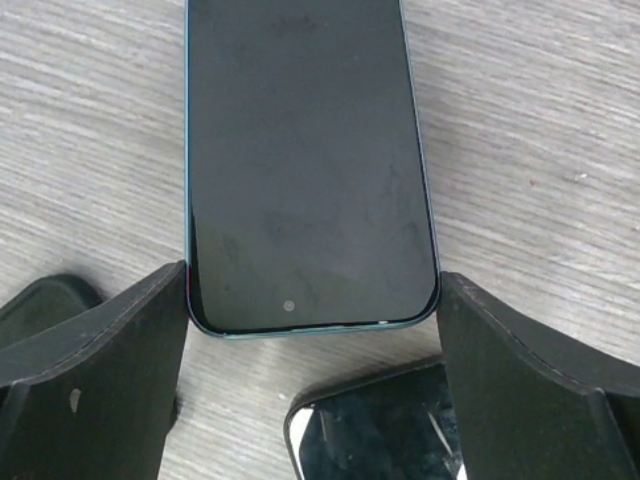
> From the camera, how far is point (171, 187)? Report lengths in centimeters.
The camera is 19.4 cm from point (171, 187).
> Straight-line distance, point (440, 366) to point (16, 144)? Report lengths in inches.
7.1 in
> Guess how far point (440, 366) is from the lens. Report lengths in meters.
0.181 m.
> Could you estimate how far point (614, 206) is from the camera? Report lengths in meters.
About 0.179 m from the camera.
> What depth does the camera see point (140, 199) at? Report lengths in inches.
It's about 7.7 in away.
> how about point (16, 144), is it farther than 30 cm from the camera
no
